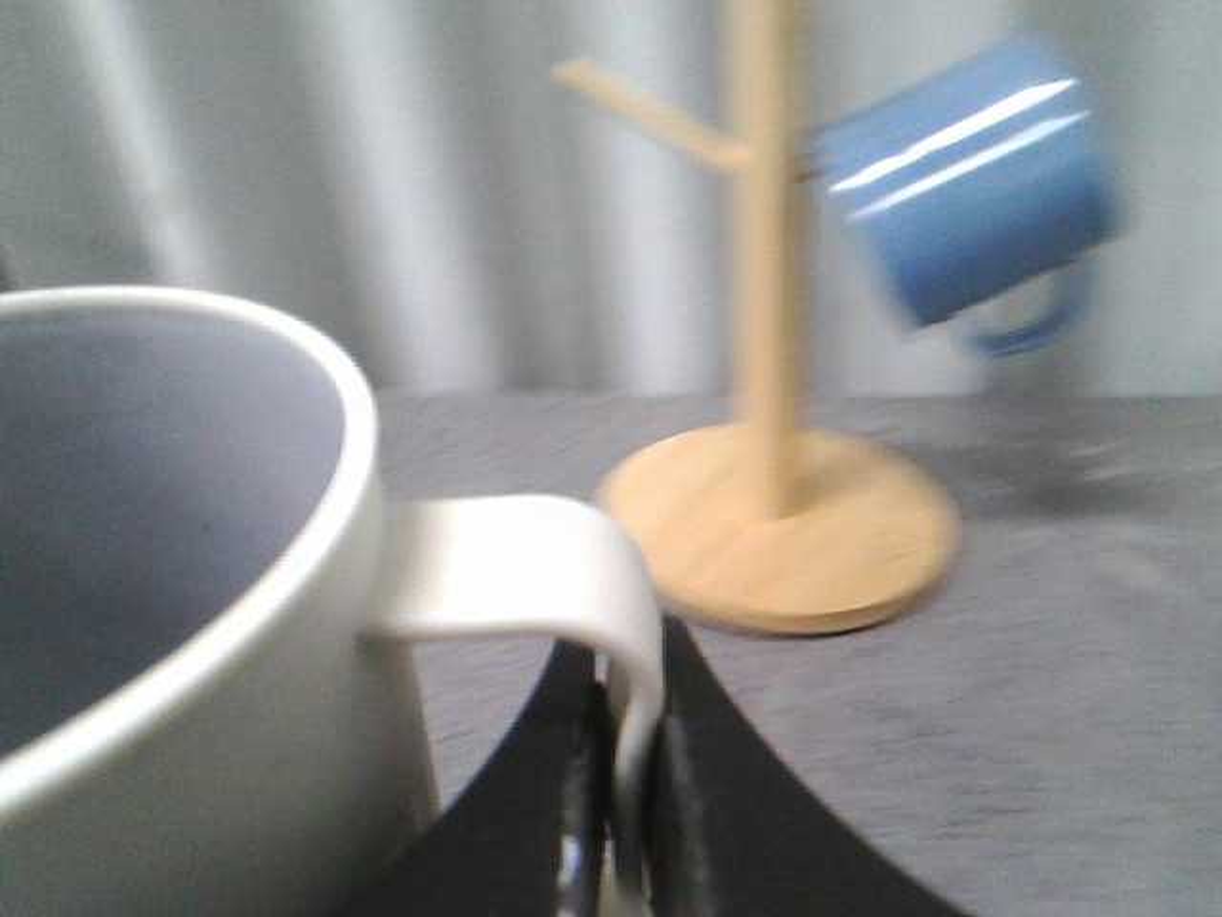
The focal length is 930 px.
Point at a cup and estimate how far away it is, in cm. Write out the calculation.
Pixel: (974, 180)
Edges: (928, 81), (1022, 279)
Size in pixels = sqrt((1022 - 928)^2 + (279 - 81)^2) = 219 px
Physical size ≈ 6.8 cm
Depth = focal length * physical size / size in pixels = 930 * 6.8 / 219 = 28.9 cm
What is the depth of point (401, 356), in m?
0.522
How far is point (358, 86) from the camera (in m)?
0.456
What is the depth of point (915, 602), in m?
0.323
